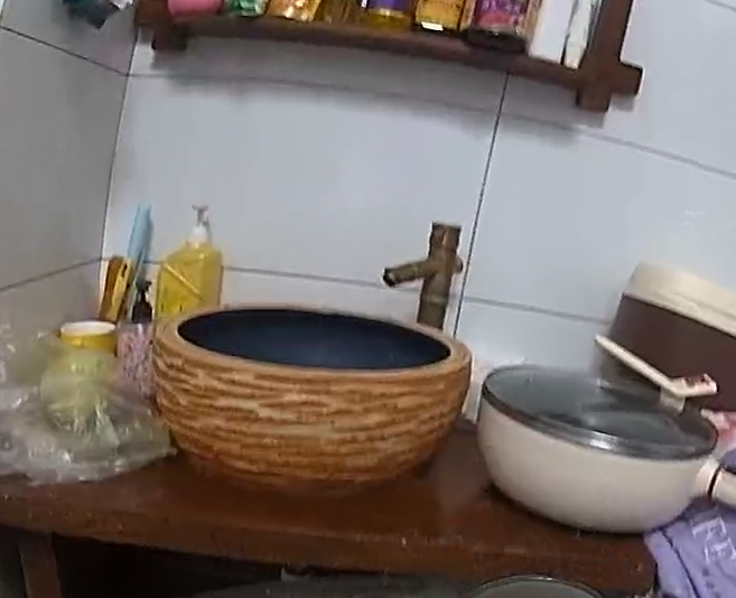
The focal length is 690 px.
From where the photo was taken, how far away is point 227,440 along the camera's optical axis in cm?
68.9

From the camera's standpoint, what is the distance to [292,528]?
642 millimetres

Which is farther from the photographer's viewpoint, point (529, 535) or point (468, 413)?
point (468, 413)

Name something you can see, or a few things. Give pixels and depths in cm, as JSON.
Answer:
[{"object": "woven basin", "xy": [314, 402], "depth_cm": 66.0}, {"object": "white pan", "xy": [594, 447], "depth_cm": 64.6}]

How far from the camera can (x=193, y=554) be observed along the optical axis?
738 millimetres

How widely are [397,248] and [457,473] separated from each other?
1.289ft

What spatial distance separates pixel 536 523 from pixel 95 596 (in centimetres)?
55.1

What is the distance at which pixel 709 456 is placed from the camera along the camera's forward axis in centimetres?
66.5

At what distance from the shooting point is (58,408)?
0.725 meters

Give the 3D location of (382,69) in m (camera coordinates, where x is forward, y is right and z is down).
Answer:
(1.037, 0.007, -0.359)

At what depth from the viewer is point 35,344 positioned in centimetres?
74.9

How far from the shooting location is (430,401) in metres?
0.718

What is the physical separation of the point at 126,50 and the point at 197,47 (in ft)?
0.379

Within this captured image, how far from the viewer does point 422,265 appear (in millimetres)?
962

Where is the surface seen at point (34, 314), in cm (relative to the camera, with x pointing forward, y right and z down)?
(86.9, -45.9, -0.8)

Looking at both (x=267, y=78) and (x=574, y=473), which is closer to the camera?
(x=574, y=473)

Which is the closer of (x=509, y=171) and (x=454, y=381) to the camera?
(x=454, y=381)

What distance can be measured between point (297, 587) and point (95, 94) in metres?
0.770
